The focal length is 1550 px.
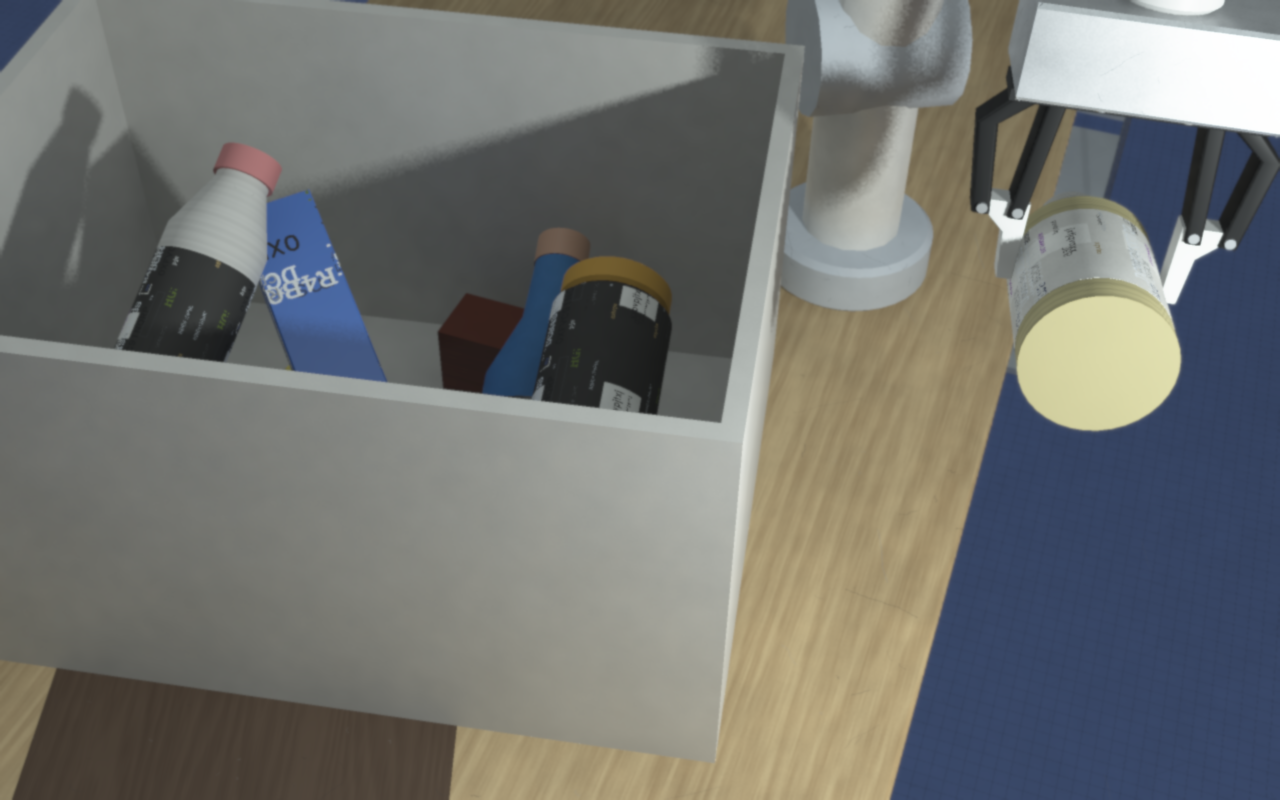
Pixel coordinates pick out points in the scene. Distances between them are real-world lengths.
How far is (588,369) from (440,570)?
0.415 feet

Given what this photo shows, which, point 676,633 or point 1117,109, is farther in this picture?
point 676,633

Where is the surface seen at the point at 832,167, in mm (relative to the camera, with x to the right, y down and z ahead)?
(119, -143, 956)

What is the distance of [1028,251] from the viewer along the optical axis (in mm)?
664

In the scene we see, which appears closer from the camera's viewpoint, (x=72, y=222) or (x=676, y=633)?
(x=676, y=633)

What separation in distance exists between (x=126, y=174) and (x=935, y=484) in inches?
20.02

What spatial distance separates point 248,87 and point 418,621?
347mm

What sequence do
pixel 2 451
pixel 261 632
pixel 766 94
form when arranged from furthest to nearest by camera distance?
pixel 766 94 → pixel 261 632 → pixel 2 451

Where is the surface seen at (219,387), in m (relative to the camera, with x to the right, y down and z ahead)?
(-0.170, -0.005, 0.627)

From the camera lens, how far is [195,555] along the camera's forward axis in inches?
27.78

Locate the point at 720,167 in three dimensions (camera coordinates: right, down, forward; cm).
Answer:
(4.5, -13.0, 86.7)

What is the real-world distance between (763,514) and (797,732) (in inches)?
5.73

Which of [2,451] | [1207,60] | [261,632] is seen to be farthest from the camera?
[261,632]

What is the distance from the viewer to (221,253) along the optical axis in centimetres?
72.1

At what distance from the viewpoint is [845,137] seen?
938 millimetres

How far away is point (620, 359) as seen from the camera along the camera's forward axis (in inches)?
29.65

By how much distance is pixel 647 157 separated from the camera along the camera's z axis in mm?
870

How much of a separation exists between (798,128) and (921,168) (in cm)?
9.8

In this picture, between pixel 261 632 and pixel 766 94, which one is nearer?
pixel 261 632

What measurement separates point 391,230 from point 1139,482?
1.476 metres

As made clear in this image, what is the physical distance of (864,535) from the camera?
86.2 centimetres

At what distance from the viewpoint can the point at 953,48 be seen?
0.891 metres

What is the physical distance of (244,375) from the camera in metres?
0.625
